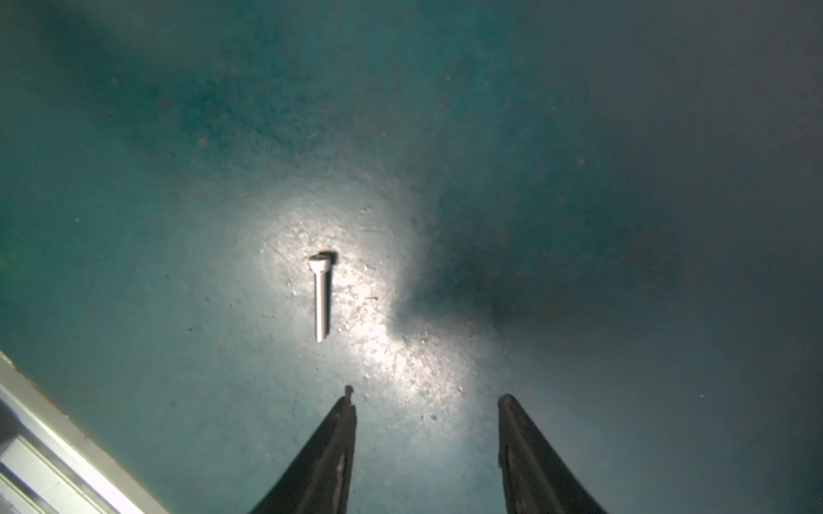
Q1. Identify whether the silver screw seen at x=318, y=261 is left or right of the gripper in the image.
A1. left

Q2. Question for the scene: gripper goes 2.2 centimeters ahead in its facing direction — is the silver screw still beyond it?
A2. yes

Q3. vertical distance from gripper axis to the silver screw (tool frame) (centimetres)? Count up as positive.
A3. 3.1

